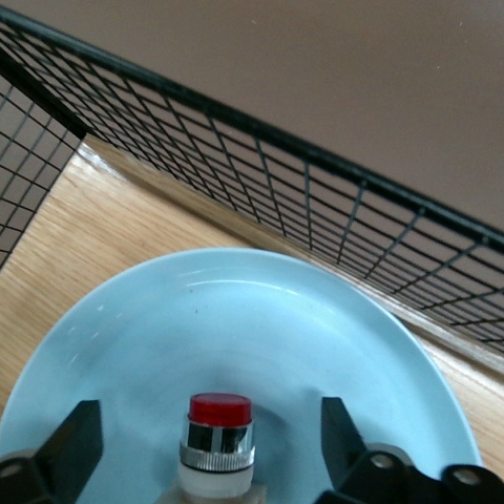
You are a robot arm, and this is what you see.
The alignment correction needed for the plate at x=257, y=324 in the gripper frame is 1.8 cm to the right and 3.3 cm up.
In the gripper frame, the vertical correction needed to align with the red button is 1.1 cm up.
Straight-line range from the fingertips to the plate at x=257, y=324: 3.9 cm.
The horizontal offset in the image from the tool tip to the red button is 0.3 cm to the right.
